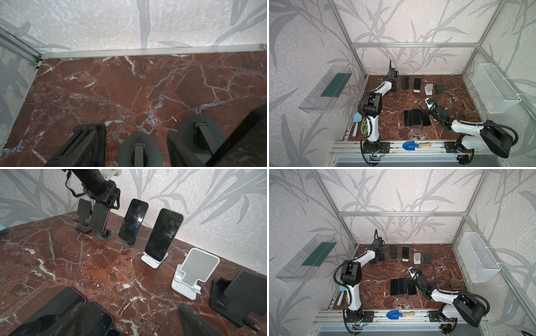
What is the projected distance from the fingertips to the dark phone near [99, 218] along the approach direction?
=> 0.317 m
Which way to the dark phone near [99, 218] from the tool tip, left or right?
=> left
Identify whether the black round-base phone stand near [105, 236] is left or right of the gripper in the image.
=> left
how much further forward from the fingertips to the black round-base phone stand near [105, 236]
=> 0.349 m
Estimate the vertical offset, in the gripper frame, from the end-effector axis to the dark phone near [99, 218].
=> up 0.039 m
